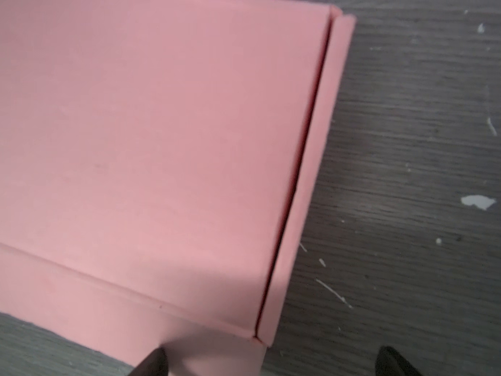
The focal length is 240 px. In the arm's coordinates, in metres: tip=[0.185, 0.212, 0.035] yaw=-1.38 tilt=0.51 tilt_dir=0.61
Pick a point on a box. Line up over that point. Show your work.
Box: pixel (138, 121)
Spot straight below the gripper: (283, 328)
Gap right in the picture ≈ -0.042 m
Gap up in the picture ≈ 0.082 m
Picture right, in the arm's axes = (cos(yaw), sin(yaw)) = (cos(-1.38), sin(-1.38)) = (0.190, -0.982)
Picture up, in the arm's axes = (-sin(yaw), cos(yaw)) = (0.982, 0.190)
Move = gap right * picture right + gap up * picture up = -0.042 * (0.190, -0.982) + 0.082 * (0.982, 0.190) = (0.073, 0.057) m
Goal = tip + move = (0.185, 0.212) + (0.073, 0.057) = (0.258, 0.269) m
Distance to move = sqrt(0.073^2 + 0.057^2) = 0.093 m
Already lined up (within 0.02 m)? 0.093 >= 0.02, so no
